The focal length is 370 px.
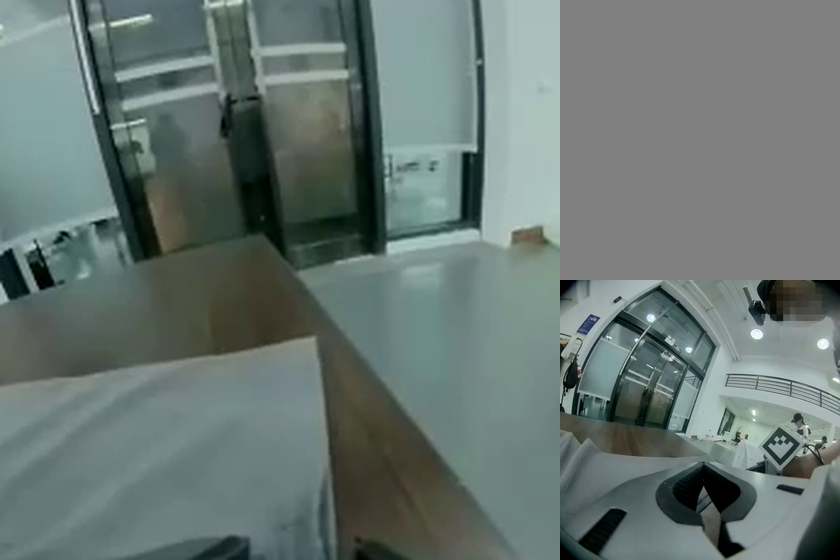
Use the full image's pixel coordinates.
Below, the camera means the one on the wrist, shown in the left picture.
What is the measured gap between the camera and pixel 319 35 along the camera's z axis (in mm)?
2135

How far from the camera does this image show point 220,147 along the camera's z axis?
2244 millimetres

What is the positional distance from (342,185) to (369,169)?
0.211 metres

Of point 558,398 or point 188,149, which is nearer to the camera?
point 558,398

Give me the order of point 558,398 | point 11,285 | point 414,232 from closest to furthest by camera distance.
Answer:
point 558,398
point 11,285
point 414,232

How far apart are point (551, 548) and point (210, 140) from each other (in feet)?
7.994

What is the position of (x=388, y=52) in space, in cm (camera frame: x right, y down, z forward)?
(68.2, -152.0, 227.5)

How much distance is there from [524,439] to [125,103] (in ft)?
8.205

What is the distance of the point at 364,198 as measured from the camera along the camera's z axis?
2.529 meters

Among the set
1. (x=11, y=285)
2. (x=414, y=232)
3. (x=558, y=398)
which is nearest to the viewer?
(x=558, y=398)

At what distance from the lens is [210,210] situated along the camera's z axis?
235.9cm

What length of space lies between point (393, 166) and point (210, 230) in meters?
1.335

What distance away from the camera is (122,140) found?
208.5 centimetres

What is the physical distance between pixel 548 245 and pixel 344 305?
1855mm

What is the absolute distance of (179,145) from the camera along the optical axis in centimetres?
218.5

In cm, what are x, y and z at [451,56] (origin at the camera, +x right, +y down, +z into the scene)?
(116.3, -161.5, 235.7)

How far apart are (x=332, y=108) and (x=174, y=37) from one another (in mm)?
1019

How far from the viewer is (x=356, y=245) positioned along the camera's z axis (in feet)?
8.609

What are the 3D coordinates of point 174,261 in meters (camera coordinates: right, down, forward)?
(-0.129, -0.025, 0.449)

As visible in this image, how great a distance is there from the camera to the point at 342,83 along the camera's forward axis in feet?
7.413

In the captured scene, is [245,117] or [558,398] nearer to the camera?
[558,398]

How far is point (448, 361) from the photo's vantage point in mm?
1399
